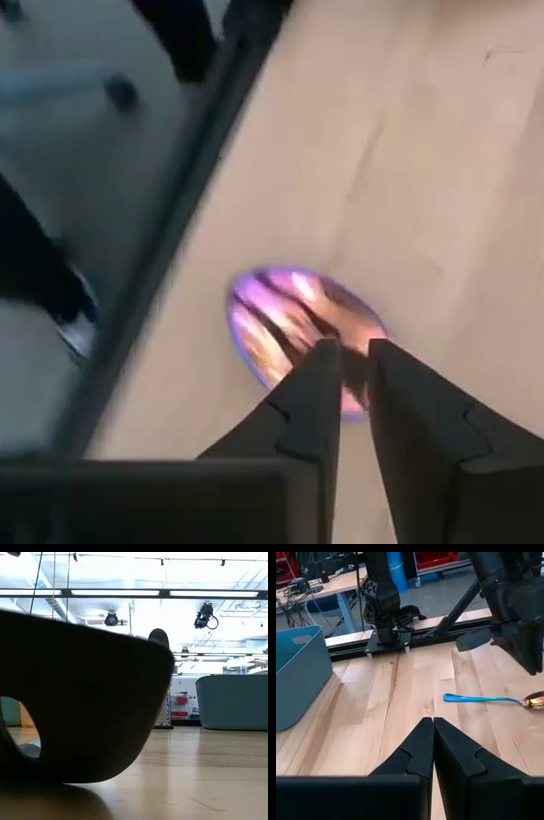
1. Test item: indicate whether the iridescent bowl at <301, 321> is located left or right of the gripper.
left
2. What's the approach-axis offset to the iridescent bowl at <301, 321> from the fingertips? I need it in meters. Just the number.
0.048
